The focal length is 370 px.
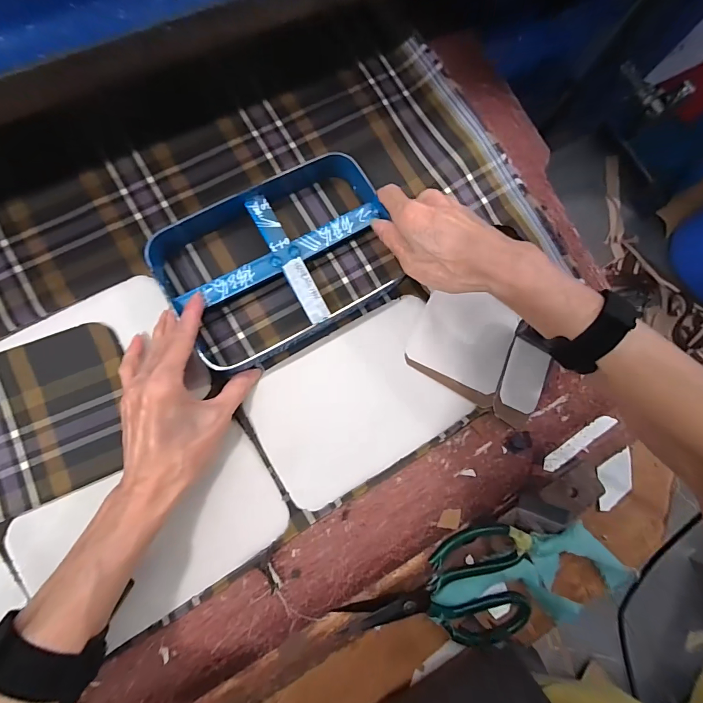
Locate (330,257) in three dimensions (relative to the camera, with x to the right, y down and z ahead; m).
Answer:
(-0.020, -0.092, 0.359)

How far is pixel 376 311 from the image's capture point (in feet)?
1.179

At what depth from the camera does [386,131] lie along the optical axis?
0.383 m

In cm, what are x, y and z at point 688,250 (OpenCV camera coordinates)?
(132.1, -39.4, 144.5)

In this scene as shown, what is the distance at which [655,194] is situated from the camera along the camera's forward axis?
1.365 meters

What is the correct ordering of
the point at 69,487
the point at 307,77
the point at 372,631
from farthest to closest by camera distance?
the point at 307,77 > the point at 372,631 > the point at 69,487

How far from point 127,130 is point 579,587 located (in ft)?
2.078

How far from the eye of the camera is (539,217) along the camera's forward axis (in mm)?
369

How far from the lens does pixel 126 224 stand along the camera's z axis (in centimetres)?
34.9

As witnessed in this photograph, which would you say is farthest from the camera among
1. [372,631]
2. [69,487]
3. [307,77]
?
[307,77]

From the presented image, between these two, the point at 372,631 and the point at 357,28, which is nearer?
the point at 372,631

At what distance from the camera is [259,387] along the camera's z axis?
33.9 cm

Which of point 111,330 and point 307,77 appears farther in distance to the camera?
point 307,77

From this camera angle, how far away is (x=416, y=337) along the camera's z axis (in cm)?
35.4

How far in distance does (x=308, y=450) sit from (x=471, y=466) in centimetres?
15.3

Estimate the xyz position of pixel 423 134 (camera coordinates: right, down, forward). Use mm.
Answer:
(74, -226, 383)

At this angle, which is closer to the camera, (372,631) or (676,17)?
(372,631)

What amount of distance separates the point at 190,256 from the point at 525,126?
38.9 cm

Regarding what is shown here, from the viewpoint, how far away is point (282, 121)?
374mm

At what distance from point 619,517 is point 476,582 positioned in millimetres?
167

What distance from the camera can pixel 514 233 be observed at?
36.9 centimetres

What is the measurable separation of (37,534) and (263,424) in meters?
0.194

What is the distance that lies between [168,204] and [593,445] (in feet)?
1.616
